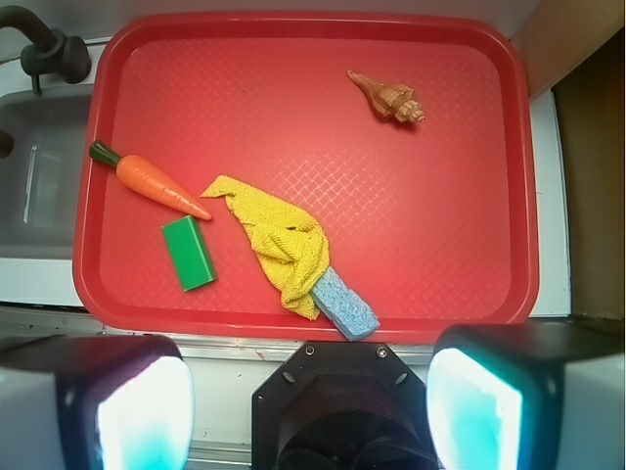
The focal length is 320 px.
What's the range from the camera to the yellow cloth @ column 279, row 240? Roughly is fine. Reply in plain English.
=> The yellow cloth @ column 279, row 240 sits about 0.25 meters away.
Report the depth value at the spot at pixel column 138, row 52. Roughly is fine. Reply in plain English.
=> About 0.31 meters.
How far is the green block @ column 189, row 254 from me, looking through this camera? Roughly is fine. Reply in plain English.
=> Roughly 0.27 meters.
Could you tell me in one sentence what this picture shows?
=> A red tray beside a grey sink holds a carrot, a green block, a yellow cloth, a blue sponge and a shell, with a gripper visible at the bottom.
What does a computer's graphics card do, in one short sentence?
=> It produces the images that appear on the screen.
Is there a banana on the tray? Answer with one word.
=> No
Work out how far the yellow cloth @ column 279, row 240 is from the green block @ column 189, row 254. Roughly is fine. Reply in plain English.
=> 0.08 meters
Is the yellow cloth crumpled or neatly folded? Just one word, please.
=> Crumpled
